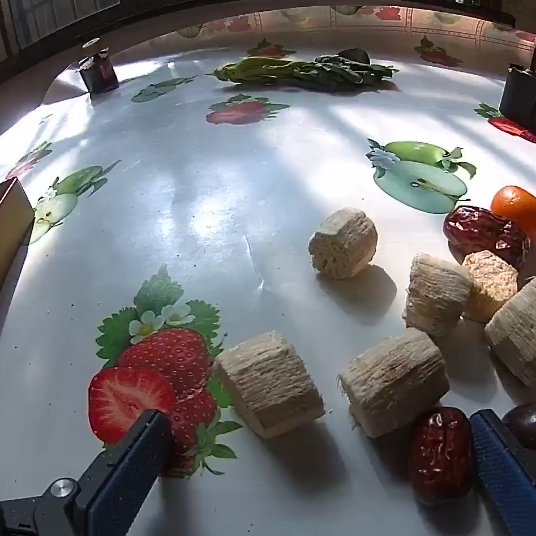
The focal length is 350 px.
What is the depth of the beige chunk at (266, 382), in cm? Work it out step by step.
Physical size ≈ 2.9 cm
Opposite edges: (245, 341), (291, 429)
Size in the image = √((291 − 245)² + (429 − 341)²) = 99 px
Depth = focal length × physical size ÷ size in the image = 350 × 2.9 ÷ 99 = 10.3 cm
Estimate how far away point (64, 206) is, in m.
0.195
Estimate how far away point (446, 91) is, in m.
0.319
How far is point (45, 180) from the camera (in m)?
0.226
